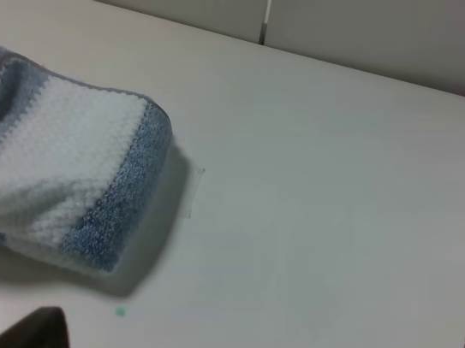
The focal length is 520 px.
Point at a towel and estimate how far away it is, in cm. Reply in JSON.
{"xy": [57, 189], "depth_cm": 38.3}
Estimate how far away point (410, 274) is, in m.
0.470
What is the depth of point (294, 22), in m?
0.636
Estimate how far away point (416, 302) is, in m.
0.452
